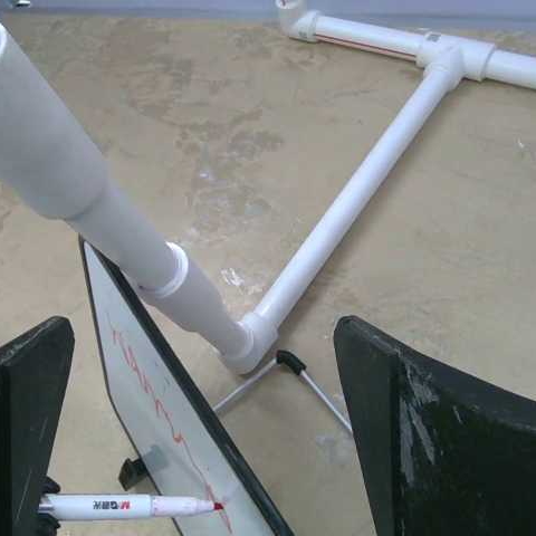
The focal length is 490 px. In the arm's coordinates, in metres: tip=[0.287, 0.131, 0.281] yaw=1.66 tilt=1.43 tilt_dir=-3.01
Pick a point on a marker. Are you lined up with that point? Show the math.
Marker: pixel (66, 507)
Where the gripper would land if it went straight down: (316, 506)
Gap right in the picture ≈ -0.078 m
Gap up in the picture ≈ -0.028 m
Picture right, in the arm's axes = (cos(yaw), sin(yaw)) = (cos(1.66), sin(1.66)) = (-0.089, 0.996)
Picture up, in the arm's axes = (-sin(yaw), cos(yaw)) = (-0.996, -0.089)
Move = gap right · picture right + gap up · picture up = -0.078 · (-0.089, 0.996) + (-0.028) · (-0.996, -0.089) = (0.035, -0.075) m
Target = tip + move = (0.287, 0.131) + (0.035, -0.075) = (0.322, 0.056) m
Length of the move = √(0.035² + (-0.075)²) = 0.083 m
Lined up (within 0.02 m)? 0.083 ≥ 0.02, so no
